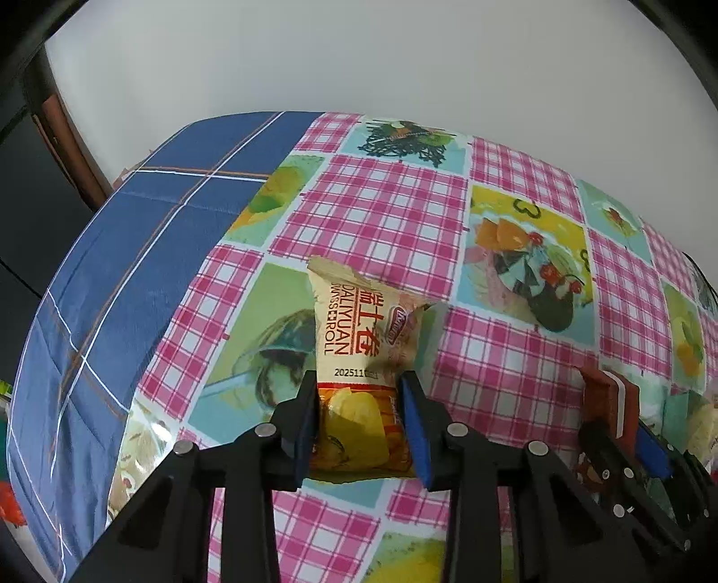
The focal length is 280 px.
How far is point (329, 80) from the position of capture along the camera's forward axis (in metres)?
0.251

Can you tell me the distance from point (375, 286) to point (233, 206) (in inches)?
6.44

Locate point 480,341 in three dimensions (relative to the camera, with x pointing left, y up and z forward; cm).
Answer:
(-7.1, -1.9, 14.8)

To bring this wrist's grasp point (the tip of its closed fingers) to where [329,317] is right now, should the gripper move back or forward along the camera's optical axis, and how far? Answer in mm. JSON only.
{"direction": "back", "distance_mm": 19}

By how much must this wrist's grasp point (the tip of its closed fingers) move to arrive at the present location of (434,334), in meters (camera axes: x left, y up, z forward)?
(-0.043, 0.020, 0.021)

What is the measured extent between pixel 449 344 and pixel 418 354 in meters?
0.020

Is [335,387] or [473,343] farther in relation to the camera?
[473,343]

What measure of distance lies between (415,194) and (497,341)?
0.126 meters

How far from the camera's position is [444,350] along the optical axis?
0.147 m

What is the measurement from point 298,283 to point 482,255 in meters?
0.123

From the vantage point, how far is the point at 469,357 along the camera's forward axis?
14.5cm

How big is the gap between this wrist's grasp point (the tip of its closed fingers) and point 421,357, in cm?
3.9

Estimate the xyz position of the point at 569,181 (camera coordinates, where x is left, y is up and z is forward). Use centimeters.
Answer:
(-23.0, 13.9, 21.1)

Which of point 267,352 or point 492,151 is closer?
point 267,352

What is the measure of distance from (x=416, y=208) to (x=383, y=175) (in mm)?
46

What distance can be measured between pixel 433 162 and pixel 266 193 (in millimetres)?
149

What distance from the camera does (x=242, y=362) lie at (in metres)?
0.148

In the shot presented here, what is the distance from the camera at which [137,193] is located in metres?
0.246

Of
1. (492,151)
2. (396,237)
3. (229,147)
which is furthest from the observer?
(229,147)

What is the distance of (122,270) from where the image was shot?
188 millimetres

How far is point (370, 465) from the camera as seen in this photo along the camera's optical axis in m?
0.090

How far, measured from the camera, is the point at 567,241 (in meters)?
0.176

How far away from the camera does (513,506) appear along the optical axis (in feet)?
0.175

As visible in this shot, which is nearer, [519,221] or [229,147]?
[519,221]

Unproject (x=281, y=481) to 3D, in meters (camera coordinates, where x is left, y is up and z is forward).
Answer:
(0.021, -0.046, 0.062)

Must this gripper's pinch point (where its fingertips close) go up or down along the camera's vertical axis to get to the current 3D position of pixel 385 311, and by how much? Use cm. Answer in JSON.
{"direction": "up", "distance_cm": 3.3}

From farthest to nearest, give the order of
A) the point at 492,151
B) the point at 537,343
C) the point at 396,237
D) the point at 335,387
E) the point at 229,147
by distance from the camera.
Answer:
1. the point at 229,147
2. the point at 492,151
3. the point at 396,237
4. the point at 537,343
5. the point at 335,387
